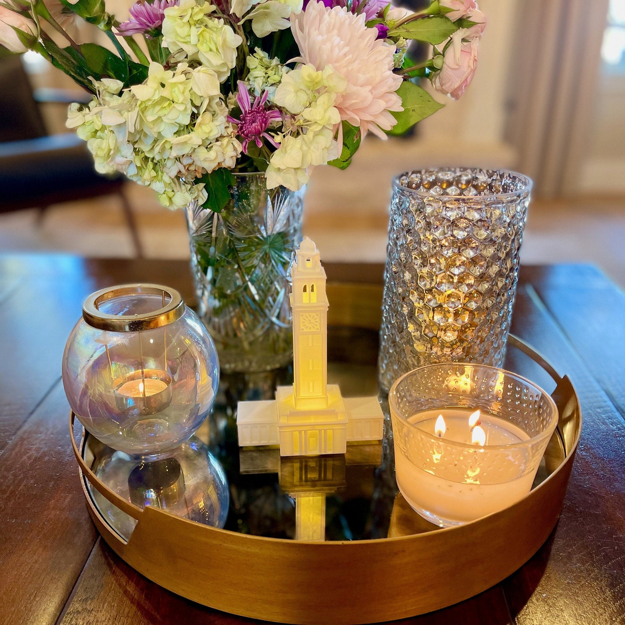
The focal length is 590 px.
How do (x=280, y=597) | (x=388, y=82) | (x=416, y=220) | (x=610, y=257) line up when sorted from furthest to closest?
1. (x=610, y=257)
2. (x=416, y=220)
3. (x=388, y=82)
4. (x=280, y=597)

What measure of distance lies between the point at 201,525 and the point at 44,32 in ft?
1.32

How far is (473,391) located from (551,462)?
90 mm

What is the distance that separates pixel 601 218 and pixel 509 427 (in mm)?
2563

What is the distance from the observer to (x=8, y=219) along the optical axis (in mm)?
2709

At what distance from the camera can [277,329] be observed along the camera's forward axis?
0.68 metres

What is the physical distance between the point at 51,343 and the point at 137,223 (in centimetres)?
209

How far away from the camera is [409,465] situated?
427 mm

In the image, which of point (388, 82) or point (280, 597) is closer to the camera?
point (280, 597)

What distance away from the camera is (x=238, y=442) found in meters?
0.55

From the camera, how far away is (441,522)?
1.40ft

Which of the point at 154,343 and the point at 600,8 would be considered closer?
the point at 154,343

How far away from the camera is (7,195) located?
1.65 meters

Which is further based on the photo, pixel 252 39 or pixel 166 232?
pixel 166 232

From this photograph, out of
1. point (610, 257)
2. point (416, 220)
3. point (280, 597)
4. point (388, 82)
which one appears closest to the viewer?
point (280, 597)

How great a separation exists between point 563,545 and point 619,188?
119 inches

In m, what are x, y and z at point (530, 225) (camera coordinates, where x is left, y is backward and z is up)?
(-0.97, -2.61, 0.39)

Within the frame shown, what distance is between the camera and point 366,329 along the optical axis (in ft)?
2.61

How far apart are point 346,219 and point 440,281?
2.25 m

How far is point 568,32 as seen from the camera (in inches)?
102

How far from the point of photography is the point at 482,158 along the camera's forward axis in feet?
8.78

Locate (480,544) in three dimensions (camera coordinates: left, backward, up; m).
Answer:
(-0.11, -0.38, -0.15)

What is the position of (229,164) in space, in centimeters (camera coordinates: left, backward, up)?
(7, -46, 12)
